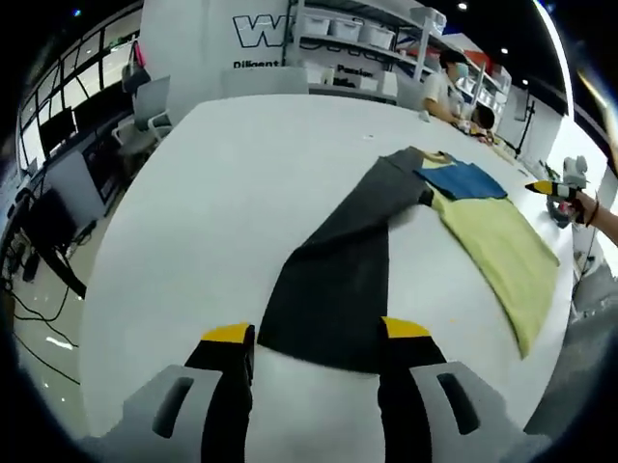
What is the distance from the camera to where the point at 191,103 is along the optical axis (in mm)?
1679

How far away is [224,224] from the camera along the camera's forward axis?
0.635 ft

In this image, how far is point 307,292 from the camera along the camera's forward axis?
0.151 m

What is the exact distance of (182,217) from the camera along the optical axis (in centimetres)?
19.4

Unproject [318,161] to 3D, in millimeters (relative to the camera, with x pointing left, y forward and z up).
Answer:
(-7, 303, 107)

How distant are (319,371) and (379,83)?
102.15 inches

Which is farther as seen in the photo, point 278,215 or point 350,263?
point 278,215

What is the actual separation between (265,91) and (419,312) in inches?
41.52

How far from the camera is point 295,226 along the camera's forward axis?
0.201m

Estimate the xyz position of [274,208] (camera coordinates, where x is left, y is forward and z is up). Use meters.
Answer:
(0.042, 0.217, 0.024)

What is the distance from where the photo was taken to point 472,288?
16.3 centimetres

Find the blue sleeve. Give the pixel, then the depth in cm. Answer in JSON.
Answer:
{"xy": [463, 180], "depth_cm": 33.3}

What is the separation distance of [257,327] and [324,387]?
0.206ft

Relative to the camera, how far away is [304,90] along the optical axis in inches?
34.51

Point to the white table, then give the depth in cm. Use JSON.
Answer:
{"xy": [222, 183], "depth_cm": 24.2}

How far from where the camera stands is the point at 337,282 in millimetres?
159

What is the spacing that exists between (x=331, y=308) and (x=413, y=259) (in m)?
0.100

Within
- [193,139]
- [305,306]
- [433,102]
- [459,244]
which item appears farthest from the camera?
[433,102]

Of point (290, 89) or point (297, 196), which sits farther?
point (290, 89)
